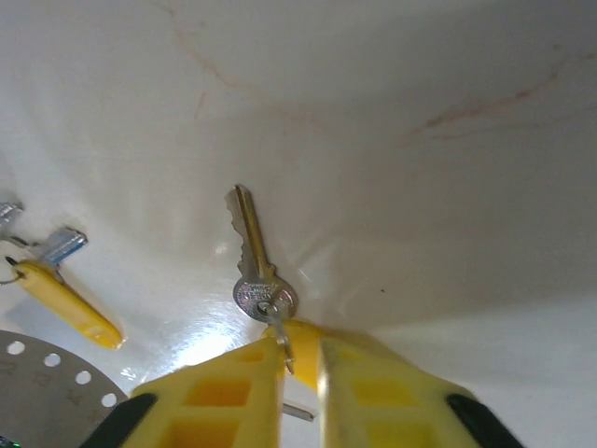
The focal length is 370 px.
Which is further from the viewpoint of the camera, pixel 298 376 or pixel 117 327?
pixel 117 327

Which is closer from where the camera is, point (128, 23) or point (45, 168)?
point (128, 23)

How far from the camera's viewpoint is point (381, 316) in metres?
0.08

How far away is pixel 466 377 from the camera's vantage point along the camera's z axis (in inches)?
3.35

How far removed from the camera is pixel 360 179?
0.07 m

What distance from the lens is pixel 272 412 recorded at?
0.06 meters

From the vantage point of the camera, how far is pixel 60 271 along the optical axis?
0.425 ft

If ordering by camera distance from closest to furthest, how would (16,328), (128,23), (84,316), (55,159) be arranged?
(128,23) → (55,159) → (84,316) → (16,328)

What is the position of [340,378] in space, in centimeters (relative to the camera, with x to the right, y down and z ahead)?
(0.8, 2.9, 6.9)

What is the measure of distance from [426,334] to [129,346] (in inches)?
4.70

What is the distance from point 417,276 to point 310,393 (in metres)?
0.06

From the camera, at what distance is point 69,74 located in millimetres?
75

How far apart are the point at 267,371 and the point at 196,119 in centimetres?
5.1

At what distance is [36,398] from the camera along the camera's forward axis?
0.356 ft

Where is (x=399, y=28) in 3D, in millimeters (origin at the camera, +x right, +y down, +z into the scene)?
(14, -26, 49)

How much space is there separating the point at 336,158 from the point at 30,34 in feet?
0.22

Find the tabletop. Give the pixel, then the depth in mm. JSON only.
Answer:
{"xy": [420, 76], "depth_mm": 52}

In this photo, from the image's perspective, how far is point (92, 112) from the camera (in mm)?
79
